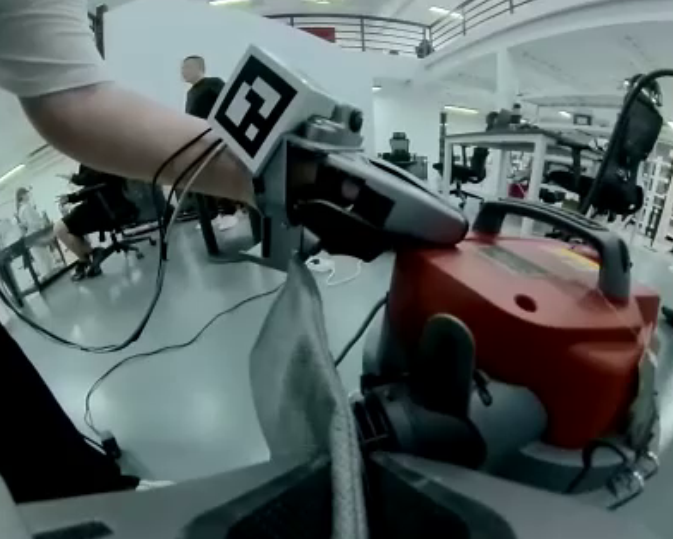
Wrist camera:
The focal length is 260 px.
- the red vacuum cleaner near [529, 318]-the spot at [189, 414] closer to camera: The red vacuum cleaner near [529, 318]
- estimated 3D distance, the spot at [490, 424] to the red vacuum cleaner near [529, 318]: 5.8 centimeters
- range to the spot at [234, 328]: 91.0 centimeters
- the spot at [440, 301] depth (from camera): 15.1 centimeters
- point-to-point distance the spot at [545, 414]–the spot at [440, 301]: 9.2 centimeters
- nearer to lens (the spot at [490, 424] / the spot at [191, 464]): The spot at [490, 424]
